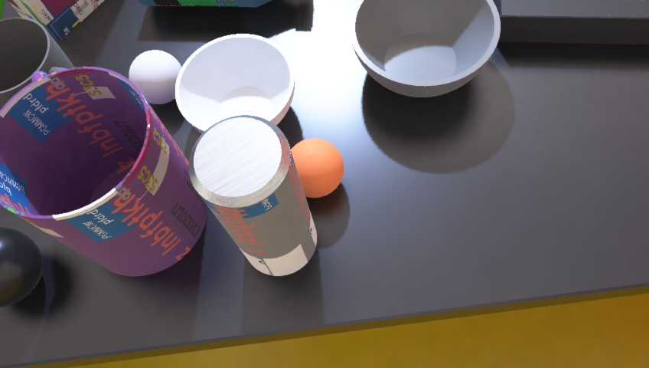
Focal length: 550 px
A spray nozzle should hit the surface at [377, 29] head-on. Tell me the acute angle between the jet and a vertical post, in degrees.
57°
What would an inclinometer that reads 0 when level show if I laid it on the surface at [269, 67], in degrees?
55°
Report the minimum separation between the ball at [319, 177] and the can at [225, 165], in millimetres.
7mm
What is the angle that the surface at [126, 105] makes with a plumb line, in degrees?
0°
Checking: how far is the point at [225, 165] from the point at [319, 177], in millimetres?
112mm
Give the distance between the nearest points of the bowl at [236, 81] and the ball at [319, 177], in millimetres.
23mm
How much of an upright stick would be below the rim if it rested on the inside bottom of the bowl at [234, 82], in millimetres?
36mm
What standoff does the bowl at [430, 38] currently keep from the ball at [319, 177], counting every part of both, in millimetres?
59mm
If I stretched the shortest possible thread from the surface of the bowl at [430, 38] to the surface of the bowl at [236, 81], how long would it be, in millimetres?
47mm
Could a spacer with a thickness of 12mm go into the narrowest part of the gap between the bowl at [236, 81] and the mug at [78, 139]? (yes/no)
yes
